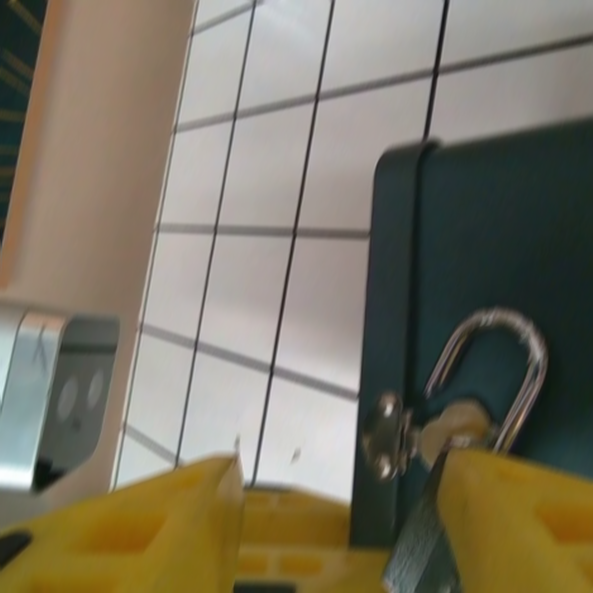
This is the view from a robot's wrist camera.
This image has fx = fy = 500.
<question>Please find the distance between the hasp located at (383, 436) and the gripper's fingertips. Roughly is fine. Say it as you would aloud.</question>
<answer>four centimetres</answer>
